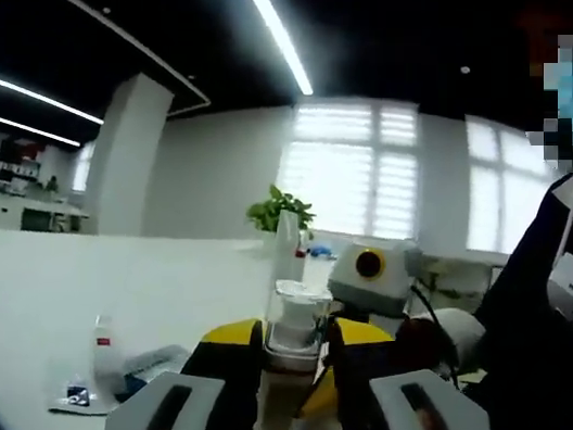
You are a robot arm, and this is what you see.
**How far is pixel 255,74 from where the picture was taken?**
2.7 metres

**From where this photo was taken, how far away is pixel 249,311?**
0.4 metres

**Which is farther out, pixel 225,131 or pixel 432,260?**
pixel 225,131

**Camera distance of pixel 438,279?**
2.0 metres

